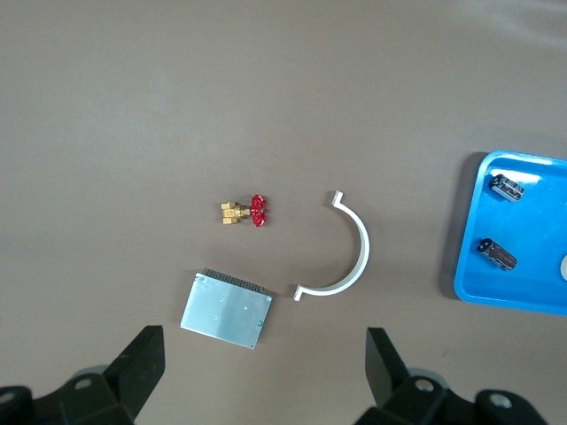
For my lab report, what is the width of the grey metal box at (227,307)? 12.8 cm.
